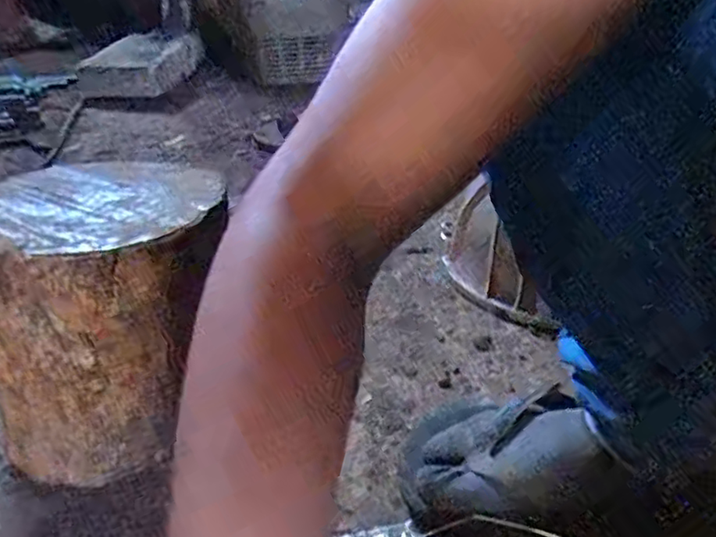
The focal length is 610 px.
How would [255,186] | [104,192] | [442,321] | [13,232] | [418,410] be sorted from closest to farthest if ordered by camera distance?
1. [255,186]
2. [13,232]
3. [104,192]
4. [418,410]
5. [442,321]

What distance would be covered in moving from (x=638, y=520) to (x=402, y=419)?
20.6 centimetres

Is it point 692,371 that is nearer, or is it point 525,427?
point 692,371

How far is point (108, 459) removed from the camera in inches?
18.83

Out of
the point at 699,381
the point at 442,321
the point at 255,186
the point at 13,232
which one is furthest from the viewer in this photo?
the point at 442,321

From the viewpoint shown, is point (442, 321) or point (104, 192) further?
point (442, 321)

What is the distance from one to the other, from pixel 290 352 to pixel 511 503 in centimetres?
24.0

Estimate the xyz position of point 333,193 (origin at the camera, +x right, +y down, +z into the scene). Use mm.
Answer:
(-11, -34, 282)

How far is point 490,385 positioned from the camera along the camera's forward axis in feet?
1.90

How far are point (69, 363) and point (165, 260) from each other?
0.329ft

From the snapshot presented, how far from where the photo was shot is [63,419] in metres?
0.46

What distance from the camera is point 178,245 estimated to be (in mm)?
428

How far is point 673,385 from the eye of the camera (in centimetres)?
39.2

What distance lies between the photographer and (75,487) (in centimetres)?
48.0

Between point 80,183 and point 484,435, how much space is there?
37.8 cm

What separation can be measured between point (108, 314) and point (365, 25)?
0.899 feet

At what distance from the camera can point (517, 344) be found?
62.7cm

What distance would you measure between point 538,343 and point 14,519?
1.582 ft

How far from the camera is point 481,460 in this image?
1.448 ft

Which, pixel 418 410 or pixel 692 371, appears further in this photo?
pixel 418 410

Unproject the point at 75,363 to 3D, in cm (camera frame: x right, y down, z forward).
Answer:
(-19.7, 6.6, 43.7)

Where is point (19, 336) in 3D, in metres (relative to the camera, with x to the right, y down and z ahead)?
(-0.233, 0.047, 0.433)

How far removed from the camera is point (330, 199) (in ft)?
0.93
